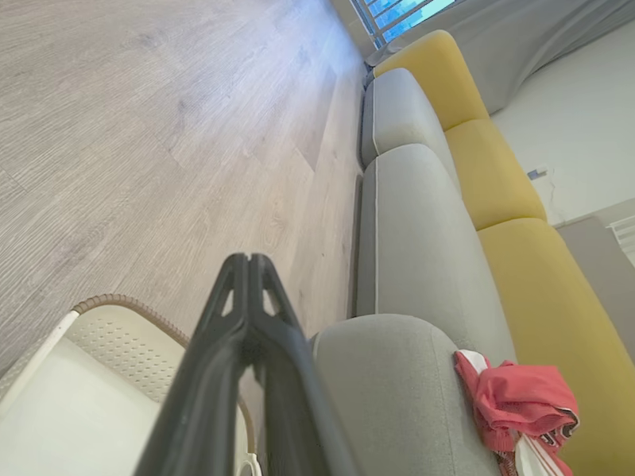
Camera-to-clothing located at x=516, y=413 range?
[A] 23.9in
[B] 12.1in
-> A
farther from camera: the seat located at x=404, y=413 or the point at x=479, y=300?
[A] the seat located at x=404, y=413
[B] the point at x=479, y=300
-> B
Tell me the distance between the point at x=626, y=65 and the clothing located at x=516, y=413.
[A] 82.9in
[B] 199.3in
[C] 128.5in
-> C
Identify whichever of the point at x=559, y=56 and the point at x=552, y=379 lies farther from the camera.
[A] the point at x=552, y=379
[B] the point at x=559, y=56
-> B
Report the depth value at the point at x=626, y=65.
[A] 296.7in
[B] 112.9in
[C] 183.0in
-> B
